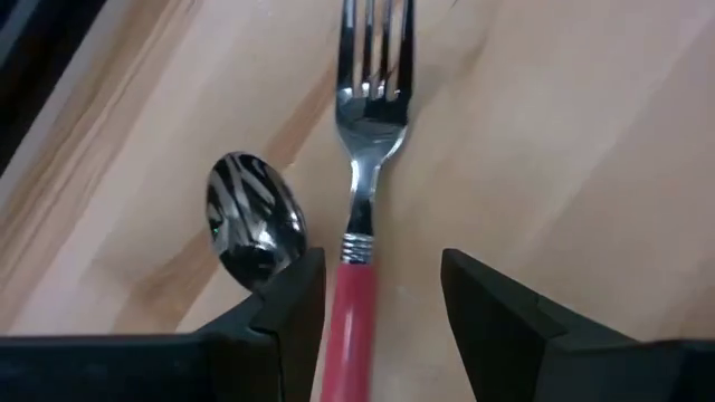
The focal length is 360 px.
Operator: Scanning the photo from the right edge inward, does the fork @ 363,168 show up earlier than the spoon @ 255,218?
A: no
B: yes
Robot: B
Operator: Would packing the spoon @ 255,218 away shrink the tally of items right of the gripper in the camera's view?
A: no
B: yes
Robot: A
